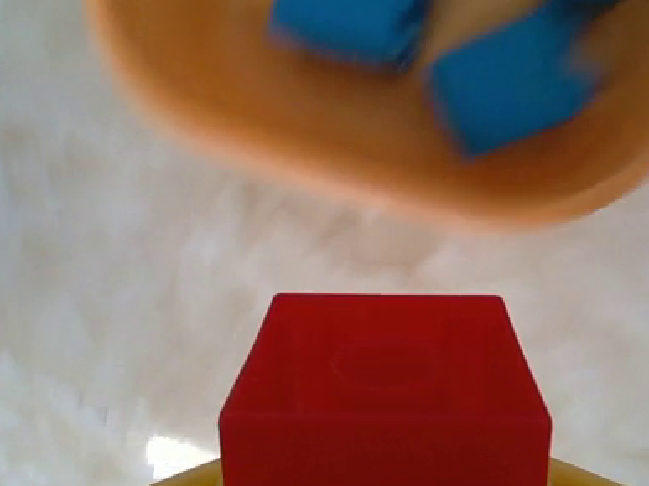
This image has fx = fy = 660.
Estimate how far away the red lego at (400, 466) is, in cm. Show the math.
Actual span ≈ 2.8 cm
Edge pixels: (223, 466), (547, 466)
Span in pixels = 547 - 223 = 324 px
Distance = focal length * actual span / span in pixels = 660 * 2.8 / 324 = 5.7 cm
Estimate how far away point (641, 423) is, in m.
0.224
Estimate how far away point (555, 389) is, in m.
0.227
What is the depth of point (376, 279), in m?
0.234
